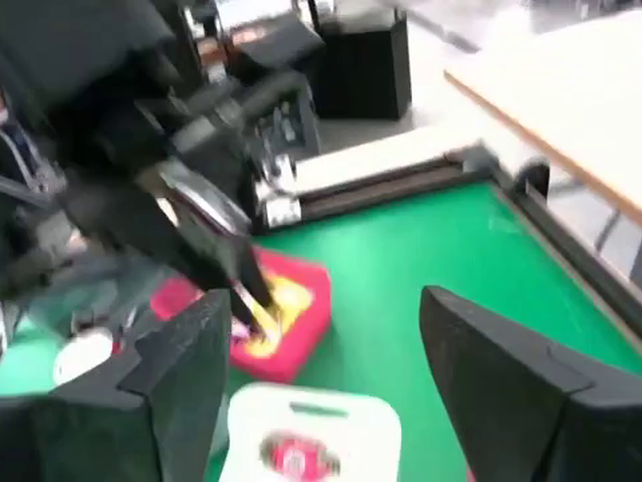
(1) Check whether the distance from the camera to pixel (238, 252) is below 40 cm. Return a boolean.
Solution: true
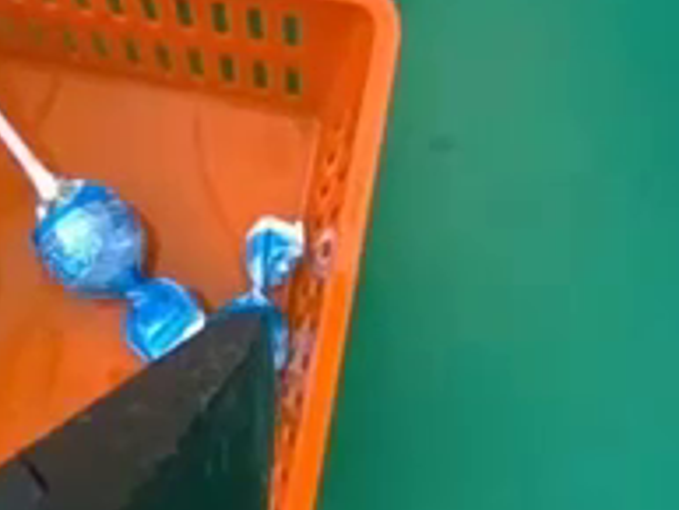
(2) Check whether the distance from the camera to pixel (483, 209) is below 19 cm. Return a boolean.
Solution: false
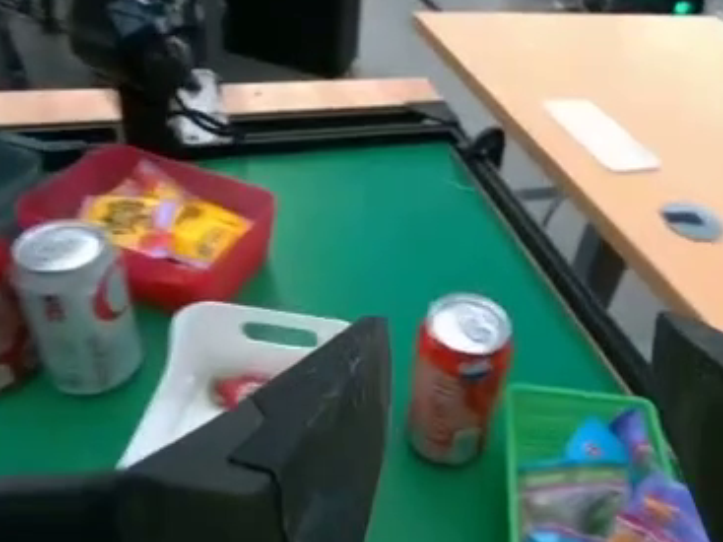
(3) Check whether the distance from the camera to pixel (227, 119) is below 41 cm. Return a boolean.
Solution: false
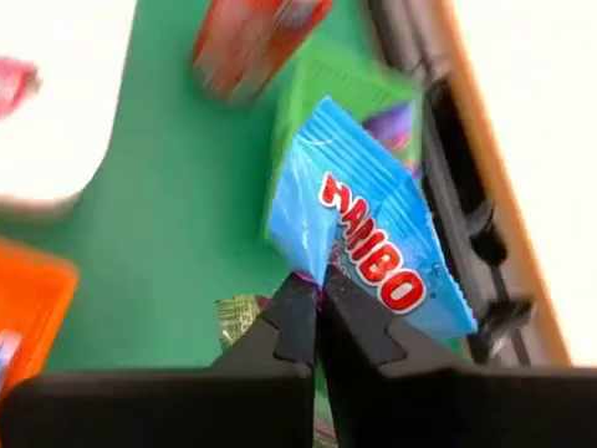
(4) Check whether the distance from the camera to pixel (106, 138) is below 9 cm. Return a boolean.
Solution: false
